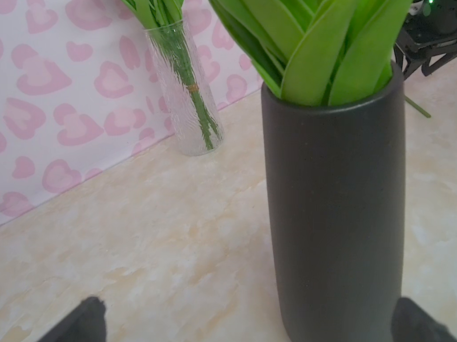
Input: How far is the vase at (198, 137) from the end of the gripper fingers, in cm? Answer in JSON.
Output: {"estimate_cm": 41.4}
